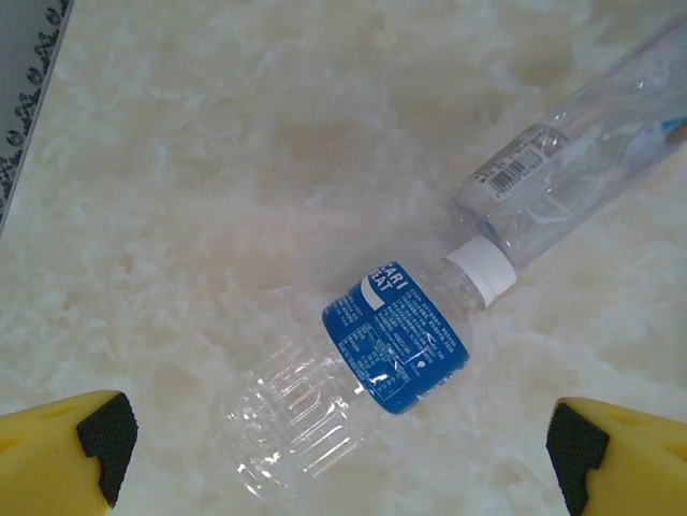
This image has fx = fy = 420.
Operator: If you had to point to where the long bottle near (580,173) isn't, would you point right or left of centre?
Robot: left
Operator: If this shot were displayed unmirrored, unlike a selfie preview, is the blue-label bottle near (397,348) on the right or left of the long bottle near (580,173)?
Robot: left
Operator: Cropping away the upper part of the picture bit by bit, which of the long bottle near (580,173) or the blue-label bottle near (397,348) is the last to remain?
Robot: the blue-label bottle
